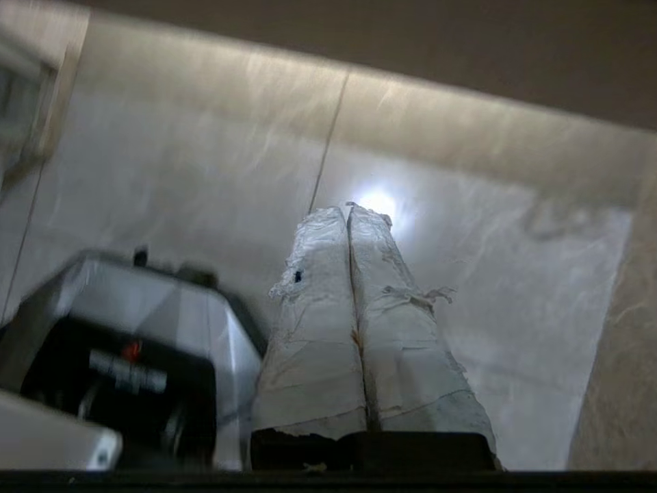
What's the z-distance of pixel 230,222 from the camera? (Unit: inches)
31.4 inches.

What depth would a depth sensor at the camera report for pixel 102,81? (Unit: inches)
32.6 inches.

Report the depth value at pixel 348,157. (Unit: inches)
30.5 inches.

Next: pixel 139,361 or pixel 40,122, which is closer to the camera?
Pixel 139,361.

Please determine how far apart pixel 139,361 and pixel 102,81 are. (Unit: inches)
21.9 inches.

